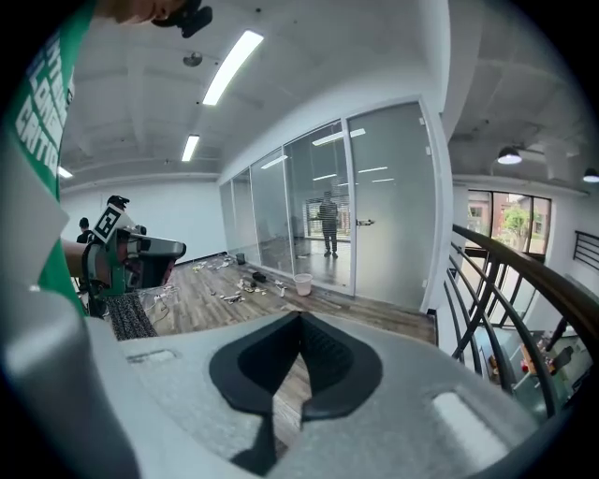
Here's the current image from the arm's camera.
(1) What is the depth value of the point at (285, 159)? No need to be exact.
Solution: About 215 cm from the camera.
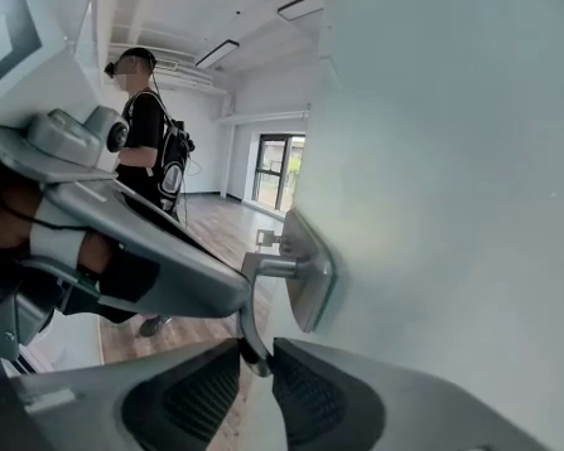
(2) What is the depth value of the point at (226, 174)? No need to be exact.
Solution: About 506 cm from the camera.
